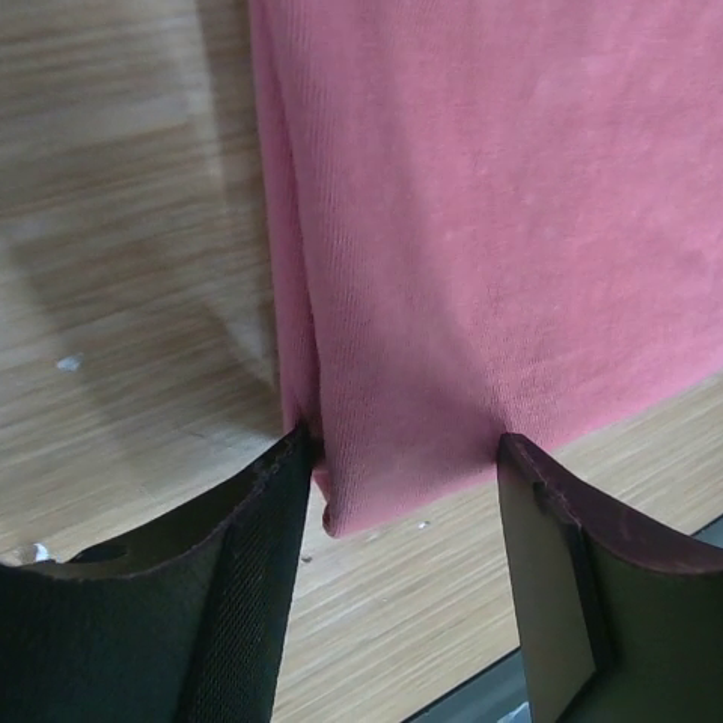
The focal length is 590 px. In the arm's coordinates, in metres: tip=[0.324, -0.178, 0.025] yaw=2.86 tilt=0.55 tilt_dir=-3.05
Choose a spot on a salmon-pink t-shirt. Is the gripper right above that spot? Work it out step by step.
Salmon-pink t-shirt: pixel (390, 469)
Where the gripper would land: (406, 437)
Offset right in the image: about -0.006 m
Offset up in the image: about -0.005 m
Image right, in the arm's axes = (cos(yaw), sin(yaw)) = (cos(2.86), sin(2.86)) = (-0.961, 0.278)
Image up, in the arm's axes = (-sin(yaw), cos(yaw)) = (-0.278, -0.961)
Move = offset right * image right + offset up * image up = -0.006 * (-0.961, 0.278) + (-0.005) * (-0.278, -0.961) = (0.007, 0.003) m
New position = tip + move = (0.324, -0.178) + (0.007, 0.003) = (0.331, -0.175) m
Length of the move = sqrt(0.007^2 + 0.003^2) = 0.008 m
Lined up (within 0.02 m)? 0.008 < 0.02, so yes
